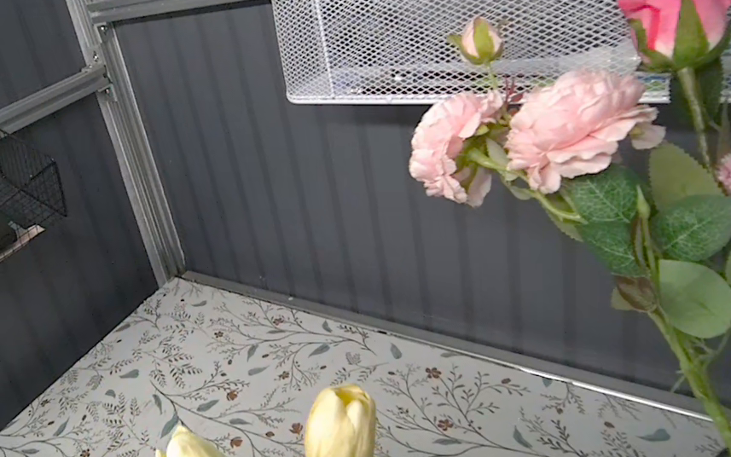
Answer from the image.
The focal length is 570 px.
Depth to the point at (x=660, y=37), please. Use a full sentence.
In this image, the depth of the point at (x=660, y=37) is roughly 0.377 m.

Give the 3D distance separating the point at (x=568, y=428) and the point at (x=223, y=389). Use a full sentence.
A string stretched from the point at (x=568, y=428) to the point at (x=223, y=389) would measure 0.401 m.

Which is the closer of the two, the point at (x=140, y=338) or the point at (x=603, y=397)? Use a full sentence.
Looking at the point at (x=140, y=338) and the point at (x=603, y=397), what sits nearer the lens is the point at (x=603, y=397).

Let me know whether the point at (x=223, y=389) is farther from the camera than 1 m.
no

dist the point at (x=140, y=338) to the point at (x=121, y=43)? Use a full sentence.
The distance of the point at (x=140, y=338) from the point at (x=121, y=43) is about 0.443 m.

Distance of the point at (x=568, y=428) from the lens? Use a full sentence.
From the lens, the point at (x=568, y=428) is about 0.679 m away.

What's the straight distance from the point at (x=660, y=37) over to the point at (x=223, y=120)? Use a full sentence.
The distance from the point at (x=660, y=37) to the point at (x=223, y=120) is 0.577 m.

